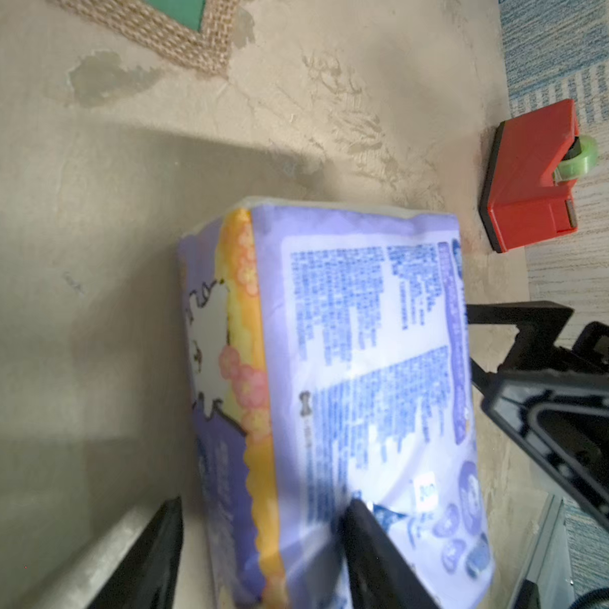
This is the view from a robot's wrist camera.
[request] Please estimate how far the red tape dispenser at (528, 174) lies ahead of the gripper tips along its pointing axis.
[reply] approx. 271 millimeters
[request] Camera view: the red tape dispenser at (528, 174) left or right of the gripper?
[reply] right
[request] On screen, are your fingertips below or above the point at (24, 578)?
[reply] above
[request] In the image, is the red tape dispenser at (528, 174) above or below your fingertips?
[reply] above
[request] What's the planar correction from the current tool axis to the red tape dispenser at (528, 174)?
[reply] right 247 millimeters / up 39 millimeters
